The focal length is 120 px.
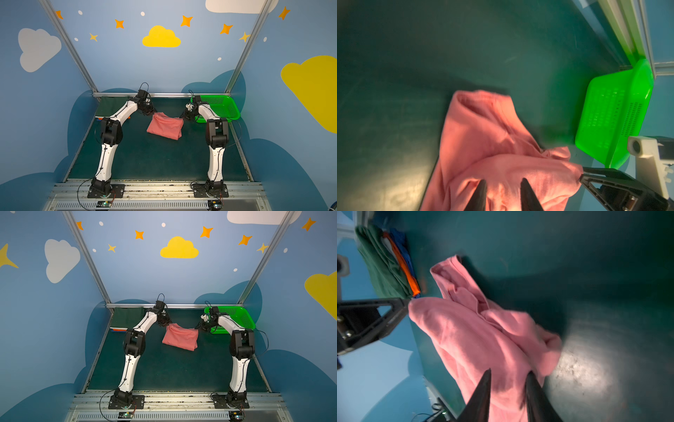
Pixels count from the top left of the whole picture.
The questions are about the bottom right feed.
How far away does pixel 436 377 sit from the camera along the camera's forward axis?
1.831 feet

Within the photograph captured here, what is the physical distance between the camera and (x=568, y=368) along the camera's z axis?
13.6 centimetres

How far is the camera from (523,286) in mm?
147

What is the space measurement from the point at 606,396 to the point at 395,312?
30.8 centimetres

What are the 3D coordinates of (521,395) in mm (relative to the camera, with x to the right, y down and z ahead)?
(11, 55, 82)

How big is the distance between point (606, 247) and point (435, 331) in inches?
7.18

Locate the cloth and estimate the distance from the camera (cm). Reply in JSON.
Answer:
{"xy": [482, 329], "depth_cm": 12.6}

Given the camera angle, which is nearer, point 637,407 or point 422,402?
point 637,407

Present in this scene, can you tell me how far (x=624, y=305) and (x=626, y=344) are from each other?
0.03m

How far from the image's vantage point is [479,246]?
0.18 m

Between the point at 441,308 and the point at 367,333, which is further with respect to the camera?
the point at 367,333

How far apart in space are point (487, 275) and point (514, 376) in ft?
0.46

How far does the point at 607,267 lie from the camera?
0.10 meters

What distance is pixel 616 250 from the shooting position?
9.0 cm

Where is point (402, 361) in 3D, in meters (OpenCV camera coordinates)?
(-0.557, 0.255, 0.635)

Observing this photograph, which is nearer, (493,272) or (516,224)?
(516,224)

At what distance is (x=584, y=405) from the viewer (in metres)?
0.13

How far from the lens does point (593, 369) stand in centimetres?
12.0
